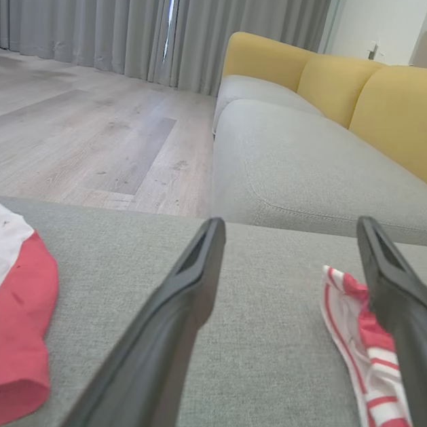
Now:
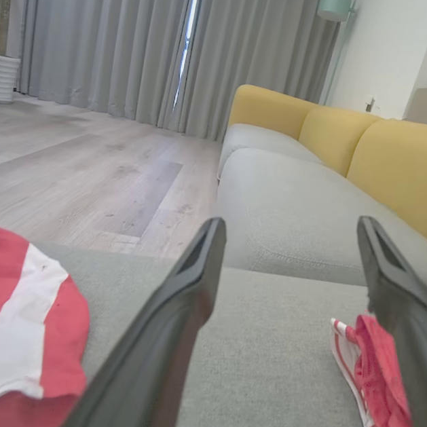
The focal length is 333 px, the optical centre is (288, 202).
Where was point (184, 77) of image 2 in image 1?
[173, 26]
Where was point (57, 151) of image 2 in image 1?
[42, 107]
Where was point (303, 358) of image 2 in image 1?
[316, 321]
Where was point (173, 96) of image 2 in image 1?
[162, 47]
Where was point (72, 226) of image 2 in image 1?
[62, 185]
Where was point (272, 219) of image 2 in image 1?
[273, 170]
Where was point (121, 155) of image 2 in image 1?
[110, 111]
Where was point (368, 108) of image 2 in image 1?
[371, 55]
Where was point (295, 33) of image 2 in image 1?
out of view
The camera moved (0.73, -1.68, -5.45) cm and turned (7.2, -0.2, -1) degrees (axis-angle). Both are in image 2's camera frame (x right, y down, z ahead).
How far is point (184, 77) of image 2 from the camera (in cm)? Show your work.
In image 1: (173, 26)
Lens distortion: small
Corrected for the turn = (173, 26) rotated by (-7.2, 0.2, 1) degrees = (183, 75)
Shift in y = 75 − 77 = -2 px, too small to triangulate
Depth ≈ 332.7 cm
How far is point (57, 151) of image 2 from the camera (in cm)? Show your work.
In image 1: (42, 107)
Lens distortion: too large to triangulate
Depth ≈ 180.5 cm
